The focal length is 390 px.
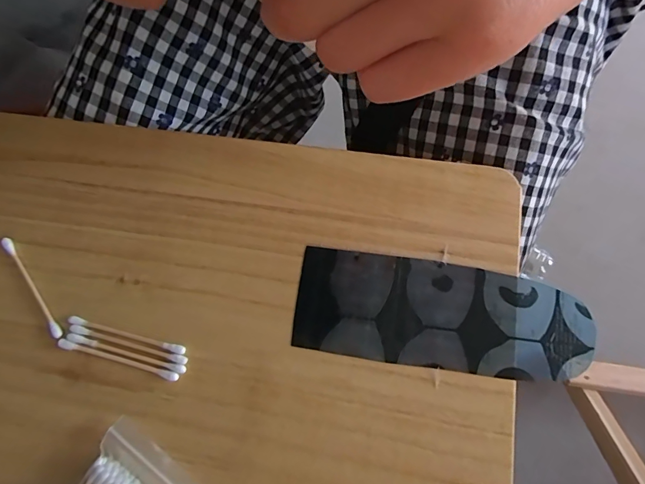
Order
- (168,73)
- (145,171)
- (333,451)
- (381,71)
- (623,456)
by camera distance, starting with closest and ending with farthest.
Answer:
(381,71) < (333,451) < (145,171) < (168,73) < (623,456)

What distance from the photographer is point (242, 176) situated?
0.806 feet

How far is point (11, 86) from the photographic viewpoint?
0.597 meters

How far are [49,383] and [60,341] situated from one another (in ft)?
0.083

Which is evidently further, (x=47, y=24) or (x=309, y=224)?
(x=47, y=24)

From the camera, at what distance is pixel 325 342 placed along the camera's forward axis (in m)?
0.225

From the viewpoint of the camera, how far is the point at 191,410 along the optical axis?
0.716 feet

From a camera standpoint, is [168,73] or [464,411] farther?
[168,73]

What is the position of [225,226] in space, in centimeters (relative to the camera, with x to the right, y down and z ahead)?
(-6.0, -1.0, 24.0)

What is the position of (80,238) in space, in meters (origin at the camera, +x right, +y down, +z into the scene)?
(-0.151, -0.002, 0.243)

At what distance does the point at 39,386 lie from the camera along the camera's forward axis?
0.735 feet

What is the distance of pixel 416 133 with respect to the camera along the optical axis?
0.943 ft

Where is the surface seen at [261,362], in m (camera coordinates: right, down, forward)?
(-0.036, 0.069, 0.224)

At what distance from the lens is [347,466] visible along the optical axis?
0.212 meters

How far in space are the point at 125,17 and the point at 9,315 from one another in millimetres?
202

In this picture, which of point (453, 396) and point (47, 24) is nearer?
point (453, 396)

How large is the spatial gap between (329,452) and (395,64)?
0.639 feet

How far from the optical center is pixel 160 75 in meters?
0.273

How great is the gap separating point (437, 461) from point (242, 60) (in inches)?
12.00

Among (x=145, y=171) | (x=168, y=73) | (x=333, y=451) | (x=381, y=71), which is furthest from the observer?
(x=168, y=73)

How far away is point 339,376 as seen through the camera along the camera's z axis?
0.725 feet

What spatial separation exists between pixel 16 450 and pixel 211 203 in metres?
0.174

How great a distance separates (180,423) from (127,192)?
14.2 centimetres
